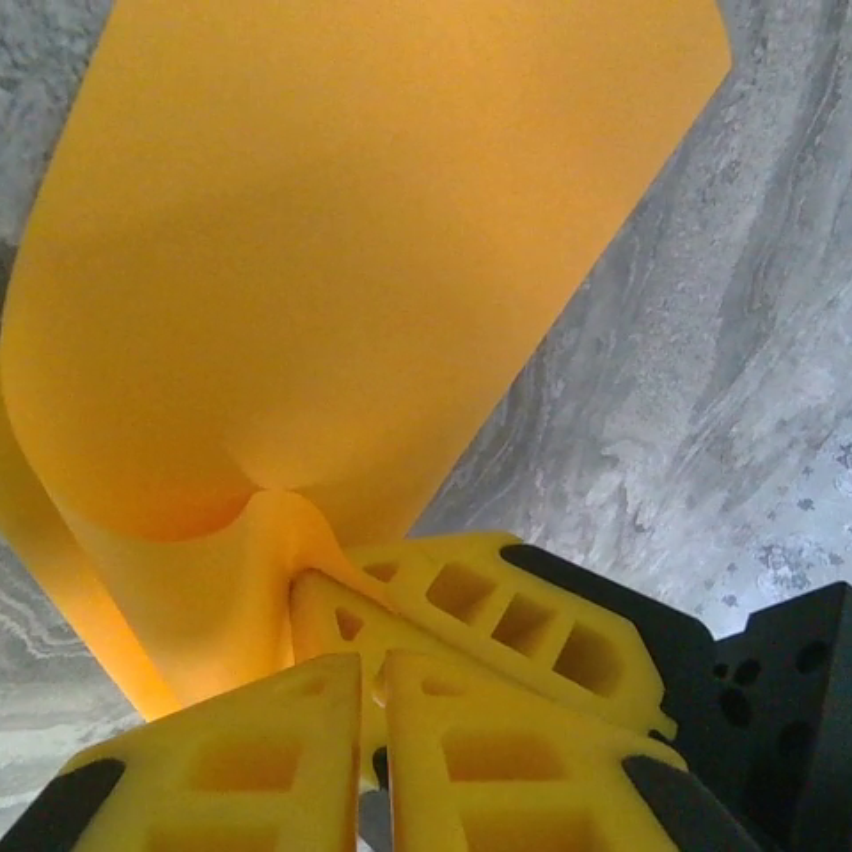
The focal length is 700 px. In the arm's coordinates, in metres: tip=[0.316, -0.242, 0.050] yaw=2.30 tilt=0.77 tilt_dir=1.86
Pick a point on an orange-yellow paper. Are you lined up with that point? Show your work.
Orange-yellow paper: at (318, 220)
Where the gripper would land if lowered straight down: (232, 542)
Error right in the image: about 0.021 m
Error up in the image: about 0.048 m
Image right, in the arm's axes = (cos(yaw), sin(yaw)) = (cos(2.30), sin(2.30)) = (-0.666, 0.746)
Image up, in the arm's axes = (-sin(yaw), cos(yaw)) = (-0.746, -0.666)
Move = error right * image right + error up * image up = 0.021 * (-0.666, 0.746) + 0.048 * (-0.746, -0.666) = (-0.050, -0.016) m
Goal = tip + move = (0.316, -0.242) + (-0.050, -0.016) = (0.266, -0.258) m
Distance to move = sqrt((-0.050)^2 + (-0.016)^2) = 0.052 m
Lined up (within 0.02 m)? 0.052 >= 0.02, so no
